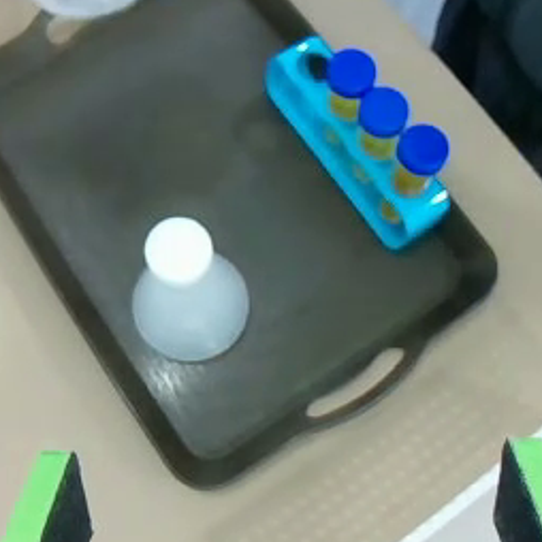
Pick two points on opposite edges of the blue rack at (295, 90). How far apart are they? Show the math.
Physical size: about 17.4 cm
Edge pixels: (283, 52), (427, 232)
Size in the image = sqrt((427 - 283)^2 + (232 - 52)^2) = 231 px
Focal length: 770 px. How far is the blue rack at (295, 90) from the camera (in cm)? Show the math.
Depth = focal length * physical size / size in the image = 770 * 17.4 / 231 = 58.0 cm
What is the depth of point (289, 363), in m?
0.559
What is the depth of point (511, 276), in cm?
59.7
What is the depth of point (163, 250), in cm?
43.0
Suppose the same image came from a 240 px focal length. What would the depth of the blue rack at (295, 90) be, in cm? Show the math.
Depth = focal length * physical size / size in the image = 240 * 17.4 / 231 = 18.1 cm
